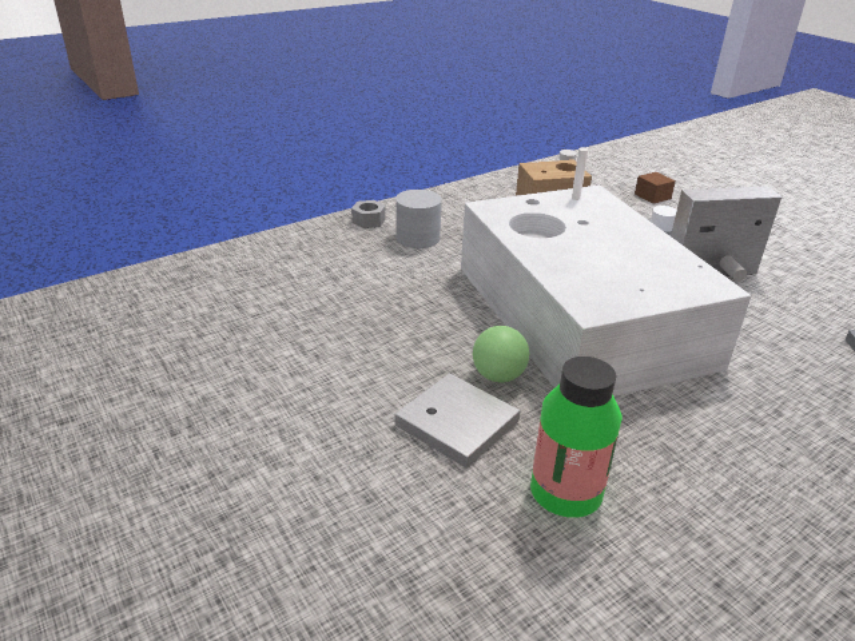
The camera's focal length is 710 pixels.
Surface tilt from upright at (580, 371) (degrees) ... 90°
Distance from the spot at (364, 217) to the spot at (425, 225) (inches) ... 3.0 inches
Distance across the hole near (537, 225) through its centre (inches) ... 1.9 inches
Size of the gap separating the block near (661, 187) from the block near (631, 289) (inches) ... 5.8 inches
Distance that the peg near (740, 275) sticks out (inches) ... 1.0 inches
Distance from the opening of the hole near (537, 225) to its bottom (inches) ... 0.7 inches
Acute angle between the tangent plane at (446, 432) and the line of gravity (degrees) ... 90°
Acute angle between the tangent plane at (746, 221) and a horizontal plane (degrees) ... 90°
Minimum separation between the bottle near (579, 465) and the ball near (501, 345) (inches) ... 3.0 inches
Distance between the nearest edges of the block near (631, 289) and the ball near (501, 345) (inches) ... 0.5 inches
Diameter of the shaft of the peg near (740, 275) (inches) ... 0.5 inches
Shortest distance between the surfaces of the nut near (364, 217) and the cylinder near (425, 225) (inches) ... 0.9 inches
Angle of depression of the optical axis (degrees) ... 34°
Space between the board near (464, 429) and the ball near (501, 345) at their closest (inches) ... 0.5 inches
